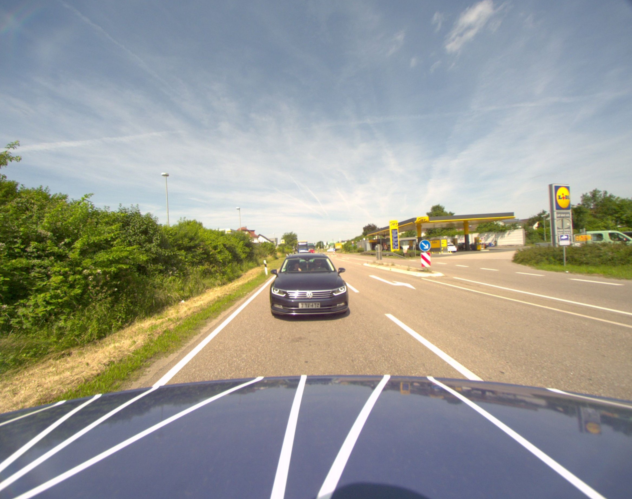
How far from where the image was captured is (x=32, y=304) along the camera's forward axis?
505cm

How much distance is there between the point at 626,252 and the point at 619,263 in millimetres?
682

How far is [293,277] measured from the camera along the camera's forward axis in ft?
21.5

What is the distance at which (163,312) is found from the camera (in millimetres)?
8291

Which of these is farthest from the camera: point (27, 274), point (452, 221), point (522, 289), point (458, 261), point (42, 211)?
point (452, 221)

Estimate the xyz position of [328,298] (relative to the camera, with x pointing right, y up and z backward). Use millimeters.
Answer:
(252, -1070, -5423)

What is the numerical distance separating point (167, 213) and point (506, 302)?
79.2ft

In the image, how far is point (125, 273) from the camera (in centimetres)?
667

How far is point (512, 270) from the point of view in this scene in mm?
15735

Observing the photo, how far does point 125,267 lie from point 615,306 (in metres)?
13.5

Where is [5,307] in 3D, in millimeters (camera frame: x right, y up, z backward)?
(-6736, -1252, -4963)

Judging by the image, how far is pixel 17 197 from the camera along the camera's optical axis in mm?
6847

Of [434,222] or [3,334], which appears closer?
[3,334]

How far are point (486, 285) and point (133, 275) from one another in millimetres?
13767

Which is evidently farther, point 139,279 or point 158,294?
point 158,294

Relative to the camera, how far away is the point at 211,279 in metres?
14.4

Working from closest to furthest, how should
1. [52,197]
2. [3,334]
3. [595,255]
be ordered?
1. [3,334]
2. [52,197]
3. [595,255]

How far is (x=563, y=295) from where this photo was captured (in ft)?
26.3

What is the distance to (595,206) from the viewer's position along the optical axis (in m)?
58.9

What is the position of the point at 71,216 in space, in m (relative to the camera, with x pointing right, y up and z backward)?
(-7.69, 1.04, -7.34)

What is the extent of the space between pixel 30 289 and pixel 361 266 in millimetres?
19843

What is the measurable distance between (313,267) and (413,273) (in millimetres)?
7436

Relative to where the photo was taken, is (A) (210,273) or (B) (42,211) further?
(A) (210,273)
